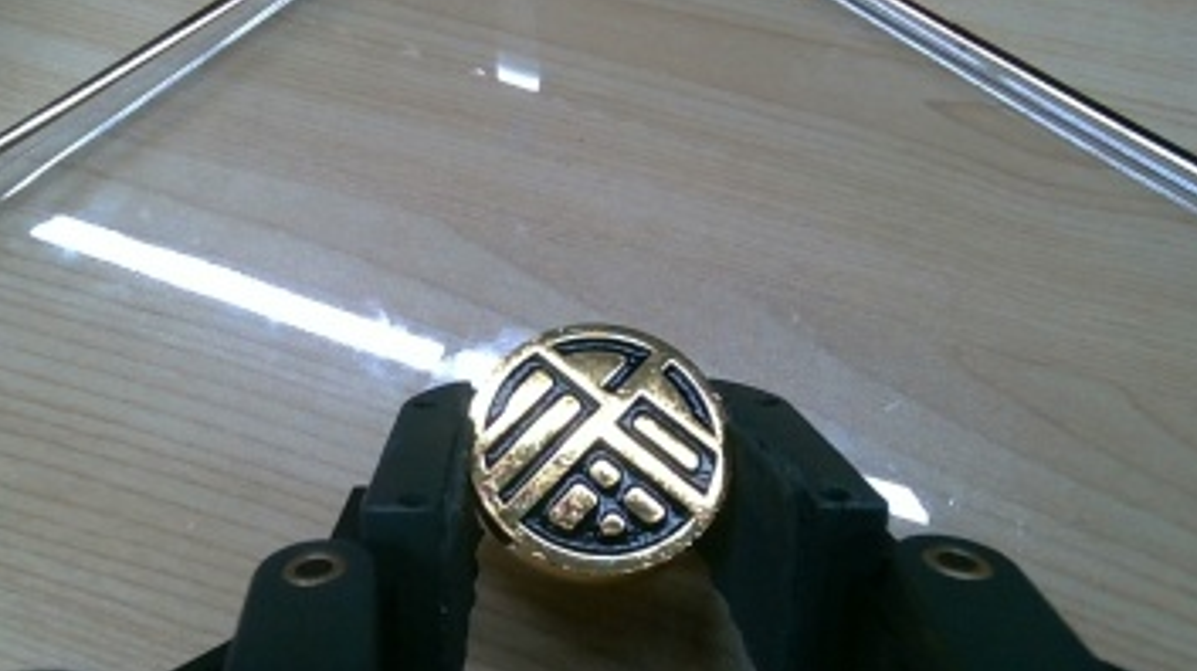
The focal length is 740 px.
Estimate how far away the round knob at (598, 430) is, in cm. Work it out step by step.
Physical span ≈ 3.0 cm
Endpoints: (598, 327), (598, 574)
Span in the image = 574 - 327 = 247 px
Distance from the camera = focal length × physical span / span in the image = 740 × 3.0 / 247 = 9.0 cm
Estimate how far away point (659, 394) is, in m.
0.089
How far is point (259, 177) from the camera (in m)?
0.145
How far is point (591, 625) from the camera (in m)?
0.110
